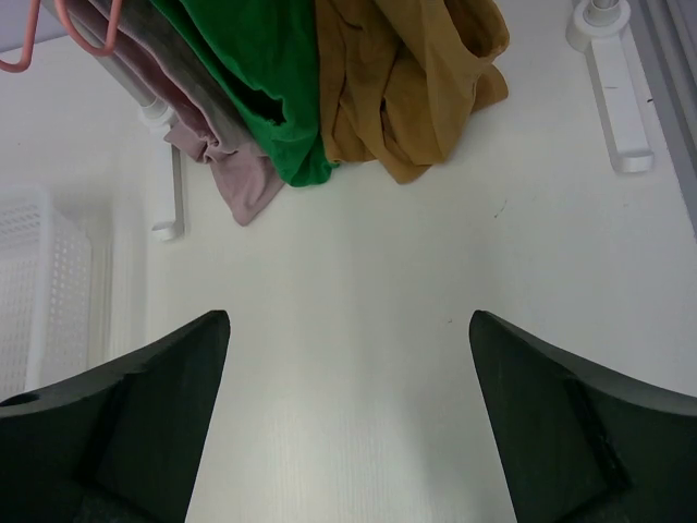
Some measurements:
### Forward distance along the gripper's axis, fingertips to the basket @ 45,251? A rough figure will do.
21 cm along the approach axis.

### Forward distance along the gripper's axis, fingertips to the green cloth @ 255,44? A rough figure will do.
28 cm along the approach axis.

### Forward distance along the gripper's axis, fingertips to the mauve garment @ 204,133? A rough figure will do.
24 cm along the approach axis.

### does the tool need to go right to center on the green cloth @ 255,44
No.

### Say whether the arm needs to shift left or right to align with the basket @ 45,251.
Left.

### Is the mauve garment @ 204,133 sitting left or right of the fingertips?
The answer is left.

